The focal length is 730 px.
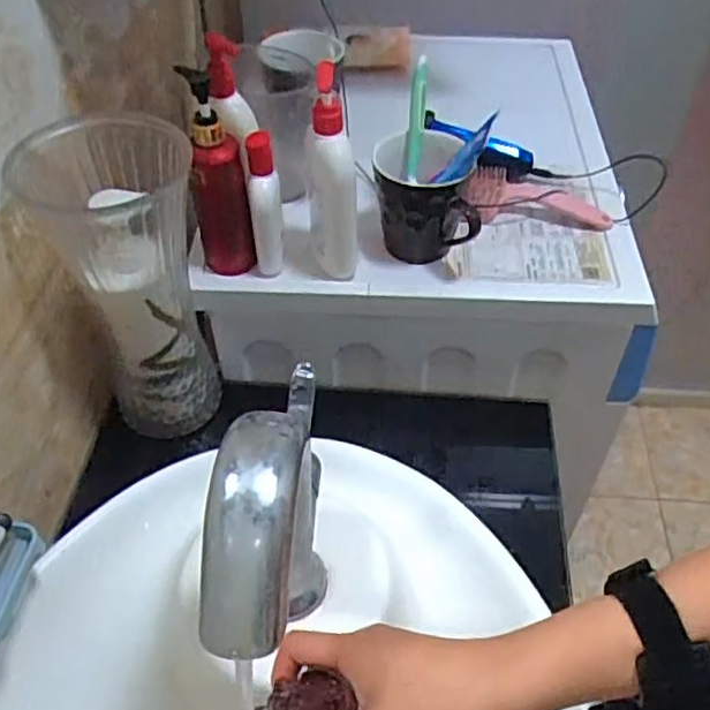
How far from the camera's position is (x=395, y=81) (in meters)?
0.979

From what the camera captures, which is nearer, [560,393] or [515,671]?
[515,671]

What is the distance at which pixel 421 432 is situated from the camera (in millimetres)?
776

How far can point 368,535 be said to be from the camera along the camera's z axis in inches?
20.78

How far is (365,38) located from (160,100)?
0.312 m

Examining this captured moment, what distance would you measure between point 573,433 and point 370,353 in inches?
10.54

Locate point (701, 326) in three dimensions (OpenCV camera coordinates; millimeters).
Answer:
(788, -63, 1635)

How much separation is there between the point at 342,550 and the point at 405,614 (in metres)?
0.063

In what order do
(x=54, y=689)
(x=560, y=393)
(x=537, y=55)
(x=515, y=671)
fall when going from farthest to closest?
(x=537, y=55), (x=560, y=393), (x=54, y=689), (x=515, y=671)

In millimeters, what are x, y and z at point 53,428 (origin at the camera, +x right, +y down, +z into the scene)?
(-272, 67, 663)

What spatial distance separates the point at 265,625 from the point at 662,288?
1.505 m

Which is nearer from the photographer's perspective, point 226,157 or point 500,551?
point 500,551

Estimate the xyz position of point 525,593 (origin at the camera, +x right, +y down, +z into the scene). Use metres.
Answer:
(0.119, 0.166, 0.498)

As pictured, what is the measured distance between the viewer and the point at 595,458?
869mm

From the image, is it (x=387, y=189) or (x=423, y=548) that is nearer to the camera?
(x=423, y=548)

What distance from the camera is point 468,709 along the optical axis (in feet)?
1.067

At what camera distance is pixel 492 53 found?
1.072m

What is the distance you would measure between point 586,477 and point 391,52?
630mm

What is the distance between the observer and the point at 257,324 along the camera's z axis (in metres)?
0.742

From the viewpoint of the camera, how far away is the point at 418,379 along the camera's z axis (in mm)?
801

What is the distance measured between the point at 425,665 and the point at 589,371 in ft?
1.676

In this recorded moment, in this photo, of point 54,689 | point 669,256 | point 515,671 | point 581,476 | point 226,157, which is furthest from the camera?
point 669,256

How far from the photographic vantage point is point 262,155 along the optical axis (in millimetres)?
657
